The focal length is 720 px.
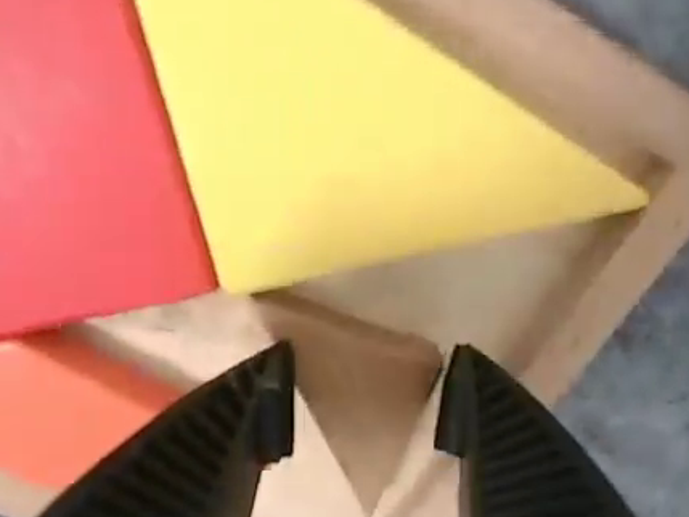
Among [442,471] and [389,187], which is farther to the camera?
[442,471]

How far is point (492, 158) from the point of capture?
112mm

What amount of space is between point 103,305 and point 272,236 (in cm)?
3.1

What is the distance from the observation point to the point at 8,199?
11.5 centimetres

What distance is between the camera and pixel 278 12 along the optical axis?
105 millimetres

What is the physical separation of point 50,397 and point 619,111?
106 millimetres

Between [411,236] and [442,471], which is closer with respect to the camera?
[411,236]

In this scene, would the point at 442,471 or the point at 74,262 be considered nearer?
the point at 74,262

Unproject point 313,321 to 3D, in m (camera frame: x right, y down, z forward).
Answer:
(-0.005, 0.011, 0.127)

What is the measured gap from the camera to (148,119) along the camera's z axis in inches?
4.35

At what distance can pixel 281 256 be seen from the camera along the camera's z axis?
0.119 m

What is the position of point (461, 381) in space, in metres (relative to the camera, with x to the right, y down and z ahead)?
(0.018, 0.019, 0.114)

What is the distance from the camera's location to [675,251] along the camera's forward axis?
11.7cm

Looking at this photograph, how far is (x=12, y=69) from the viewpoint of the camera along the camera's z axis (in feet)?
0.354

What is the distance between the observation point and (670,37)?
0.365 ft

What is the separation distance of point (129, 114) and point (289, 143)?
0.025 m

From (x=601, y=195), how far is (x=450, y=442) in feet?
0.149
